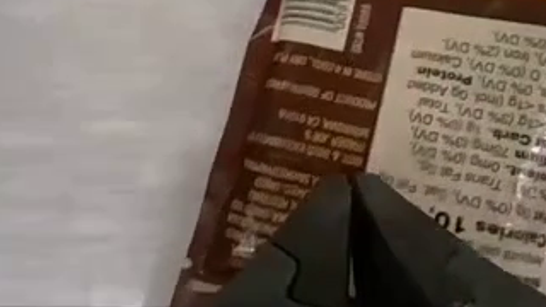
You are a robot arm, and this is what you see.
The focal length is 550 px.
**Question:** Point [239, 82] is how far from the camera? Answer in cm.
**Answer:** 12.9

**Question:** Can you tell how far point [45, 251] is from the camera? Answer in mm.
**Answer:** 139

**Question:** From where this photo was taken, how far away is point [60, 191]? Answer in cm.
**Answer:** 14.0

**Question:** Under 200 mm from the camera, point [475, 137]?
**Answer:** Yes.

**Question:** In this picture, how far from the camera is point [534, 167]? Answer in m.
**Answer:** 0.107

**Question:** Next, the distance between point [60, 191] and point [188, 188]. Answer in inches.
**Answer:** 1.3

